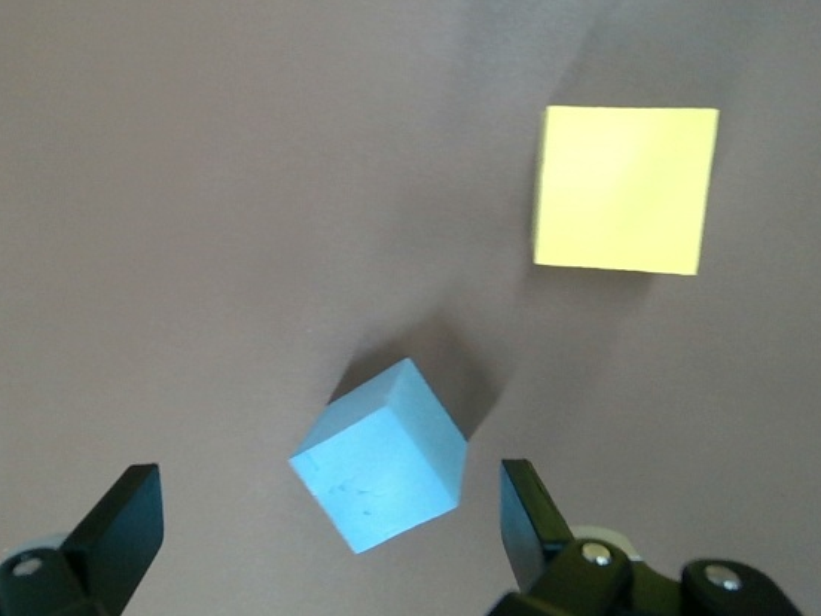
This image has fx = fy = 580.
Give the straight-line distance between the yellow block located at (625, 170) and the tool tip. Reply in plain English. -> Straight-line range from the fingertips to the yellow block located at (625, 170): 15.5 centimetres.
How far is the blue block located at (381, 460) from the end effector fingertips? Reply in plain English. -> Measured from the fingertips, the blue block located at (381, 460) is 11.9 centimetres away.
